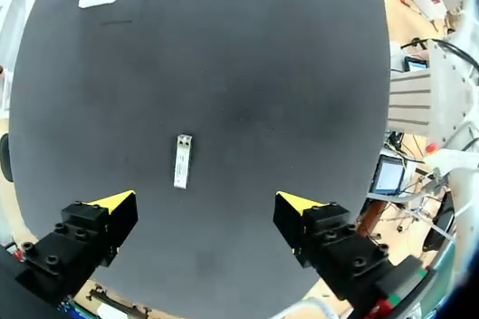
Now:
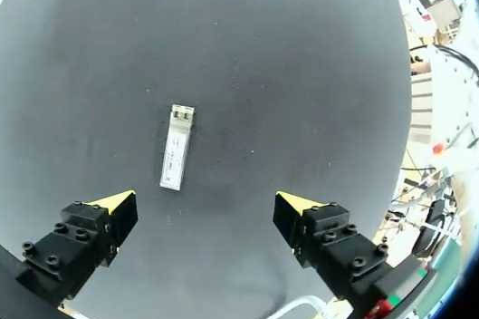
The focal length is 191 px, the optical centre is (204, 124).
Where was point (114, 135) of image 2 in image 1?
[142, 154]
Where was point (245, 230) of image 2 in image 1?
[232, 215]
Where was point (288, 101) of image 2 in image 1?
[258, 127]
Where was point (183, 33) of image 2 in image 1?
[181, 83]
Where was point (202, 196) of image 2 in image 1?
[201, 191]
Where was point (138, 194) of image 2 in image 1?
[161, 191]
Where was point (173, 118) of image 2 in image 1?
[179, 144]
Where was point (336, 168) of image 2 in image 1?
[301, 173]
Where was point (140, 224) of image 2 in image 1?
[162, 211]
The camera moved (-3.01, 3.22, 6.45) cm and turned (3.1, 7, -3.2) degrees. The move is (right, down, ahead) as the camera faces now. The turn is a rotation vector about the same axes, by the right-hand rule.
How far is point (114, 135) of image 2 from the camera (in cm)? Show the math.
Same point in image 1: (142, 154)
Lens distortion: too large to triangulate
Depth ≈ 13.3 cm
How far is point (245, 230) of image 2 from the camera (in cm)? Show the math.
Same point in image 1: (232, 215)
Lens distortion: too large to triangulate
Depth ≈ 13.0 cm
